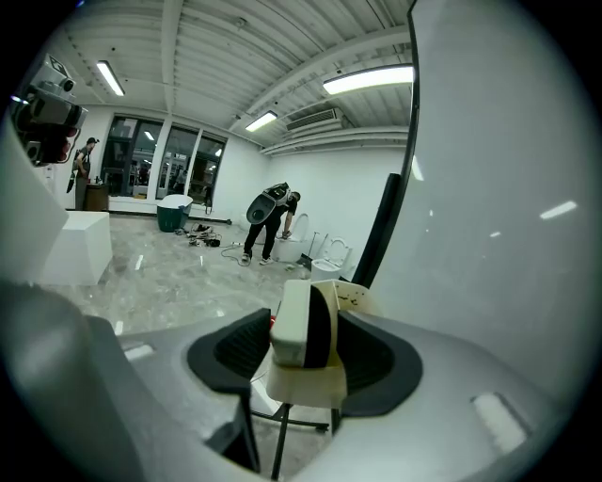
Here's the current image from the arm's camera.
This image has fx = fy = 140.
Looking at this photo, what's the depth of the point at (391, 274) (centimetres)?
Somewhere near 13 centimetres.
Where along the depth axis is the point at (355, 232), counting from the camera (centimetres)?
Somewhere near 239 centimetres.
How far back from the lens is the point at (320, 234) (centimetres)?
About 288 centimetres.
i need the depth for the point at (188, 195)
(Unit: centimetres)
That's 341 centimetres.
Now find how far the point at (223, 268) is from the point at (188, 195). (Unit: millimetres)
Around 3210 millimetres.
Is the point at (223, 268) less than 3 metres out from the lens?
yes
